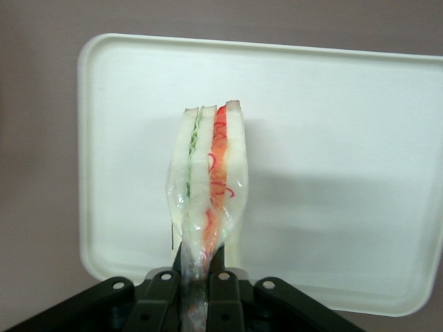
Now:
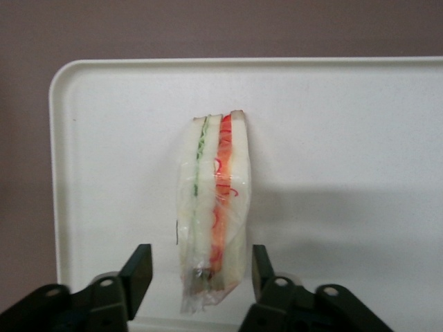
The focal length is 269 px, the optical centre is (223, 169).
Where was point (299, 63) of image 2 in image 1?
[310, 52]
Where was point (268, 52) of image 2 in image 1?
[284, 39]
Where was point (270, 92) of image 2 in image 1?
[282, 76]
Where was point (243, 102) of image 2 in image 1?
[257, 84]
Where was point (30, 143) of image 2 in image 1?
[61, 107]
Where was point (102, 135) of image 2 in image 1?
[128, 104]
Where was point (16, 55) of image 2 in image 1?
[51, 24]
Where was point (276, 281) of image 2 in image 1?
on the gripper
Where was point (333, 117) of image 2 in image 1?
[335, 103]
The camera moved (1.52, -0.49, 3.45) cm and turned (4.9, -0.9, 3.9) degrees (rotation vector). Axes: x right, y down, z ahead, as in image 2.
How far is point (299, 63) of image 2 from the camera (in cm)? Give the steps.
Same point in image 1: (310, 52)
Lens distortion: small
Corrected for the turn = (310, 52) rotated by (-4.9, 0.9, -3.9) degrees = (305, 72)
Parallax in y = 72 - 63 = 9 px, too small to triangulate
Estimated depth ≈ 22.8 cm
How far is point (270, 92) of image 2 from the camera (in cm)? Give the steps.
Same point in image 1: (282, 76)
Lens distortion: small
Corrected for the turn = (282, 76) rotated by (-4.9, 0.9, -3.9) degrees = (279, 97)
Parallax in x = 279 - 270 = 9 px, too small to triangulate
Estimated depth ≈ 23.4 cm
